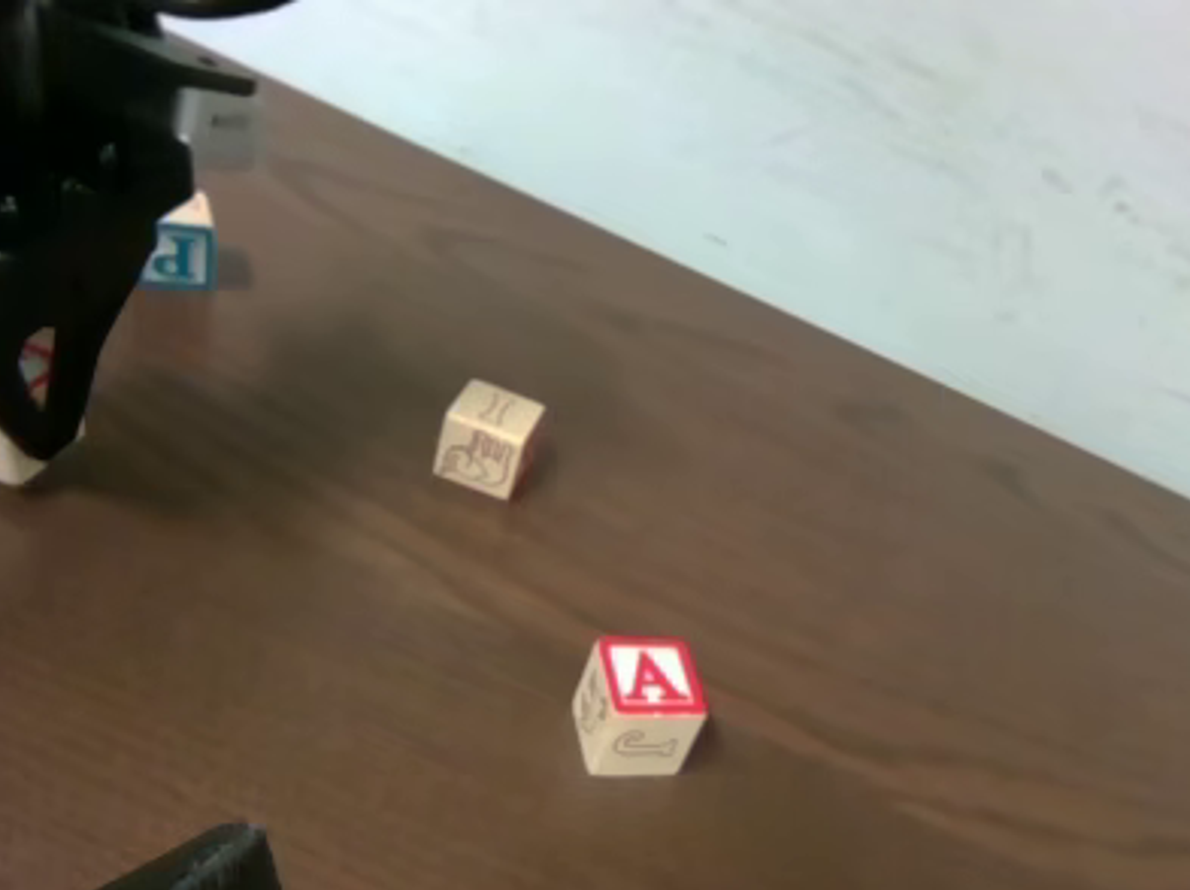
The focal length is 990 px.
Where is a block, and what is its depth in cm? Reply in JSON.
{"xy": [640, 691], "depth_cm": 28.8}
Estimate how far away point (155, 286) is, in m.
0.400
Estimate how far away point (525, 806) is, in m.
0.281
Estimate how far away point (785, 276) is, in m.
0.613
